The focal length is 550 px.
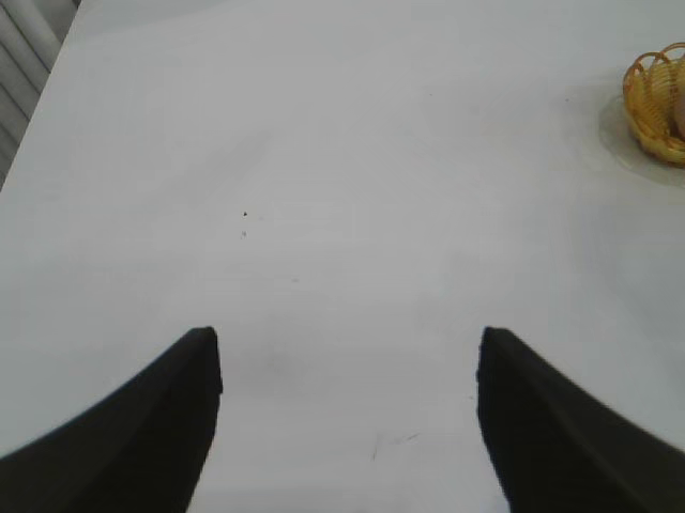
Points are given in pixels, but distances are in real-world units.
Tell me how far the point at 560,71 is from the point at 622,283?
0.757 feet

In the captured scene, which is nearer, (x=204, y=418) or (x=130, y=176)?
(x=204, y=418)

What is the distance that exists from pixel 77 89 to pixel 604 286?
0.503m

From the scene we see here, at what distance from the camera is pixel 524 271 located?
39.6 cm

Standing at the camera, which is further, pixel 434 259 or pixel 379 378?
pixel 434 259

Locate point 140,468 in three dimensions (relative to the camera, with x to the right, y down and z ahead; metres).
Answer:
(-0.027, 0.030, 0.073)

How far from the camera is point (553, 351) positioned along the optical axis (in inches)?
14.24

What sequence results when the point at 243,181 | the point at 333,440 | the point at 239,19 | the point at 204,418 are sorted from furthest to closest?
the point at 239,19 → the point at 243,181 → the point at 333,440 → the point at 204,418

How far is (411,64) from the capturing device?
0.537 metres

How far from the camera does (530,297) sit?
1.262 ft

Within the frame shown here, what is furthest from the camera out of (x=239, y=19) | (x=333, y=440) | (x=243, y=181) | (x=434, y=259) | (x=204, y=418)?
(x=239, y=19)

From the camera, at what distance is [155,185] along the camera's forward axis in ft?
1.532

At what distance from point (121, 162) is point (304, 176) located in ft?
0.537

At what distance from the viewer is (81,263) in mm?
425

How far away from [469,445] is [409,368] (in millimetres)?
58

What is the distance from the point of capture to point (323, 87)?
0.526 metres

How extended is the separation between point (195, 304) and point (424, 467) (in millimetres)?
192

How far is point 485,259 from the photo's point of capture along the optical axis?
1.327ft

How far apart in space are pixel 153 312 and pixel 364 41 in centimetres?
34.1

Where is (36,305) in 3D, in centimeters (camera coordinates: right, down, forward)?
(-22.8, 4.6, 40.6)

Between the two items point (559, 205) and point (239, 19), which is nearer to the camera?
point (559, 205)

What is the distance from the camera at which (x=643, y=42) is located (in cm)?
53.3

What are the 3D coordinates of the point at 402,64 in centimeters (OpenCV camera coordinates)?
(5.2, -17.2, 53.7)
